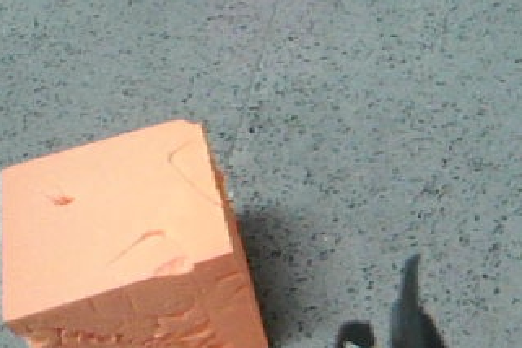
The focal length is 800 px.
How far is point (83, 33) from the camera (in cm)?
39.3
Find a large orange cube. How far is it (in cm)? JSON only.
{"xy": [130, 298], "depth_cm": 22.5}
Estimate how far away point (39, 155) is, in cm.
34.0
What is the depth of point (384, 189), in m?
0.313
